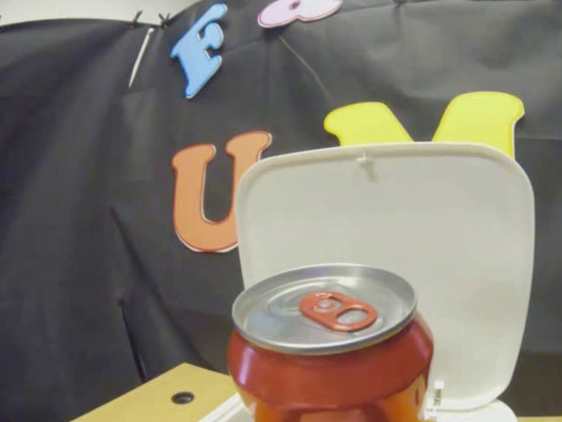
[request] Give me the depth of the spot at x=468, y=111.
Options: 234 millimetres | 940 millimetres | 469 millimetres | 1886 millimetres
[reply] 469 millimetres
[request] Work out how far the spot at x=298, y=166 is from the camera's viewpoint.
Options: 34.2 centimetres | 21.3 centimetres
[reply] 21.3 centimetres
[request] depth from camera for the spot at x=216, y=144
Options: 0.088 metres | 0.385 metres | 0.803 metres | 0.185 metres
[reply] 0.803 metres
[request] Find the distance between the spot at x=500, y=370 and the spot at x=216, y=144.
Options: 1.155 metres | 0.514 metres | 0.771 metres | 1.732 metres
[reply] 0.771 metres
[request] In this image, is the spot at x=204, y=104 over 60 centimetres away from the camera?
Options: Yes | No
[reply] Yes
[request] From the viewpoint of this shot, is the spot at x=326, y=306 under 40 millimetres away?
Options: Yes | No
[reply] No
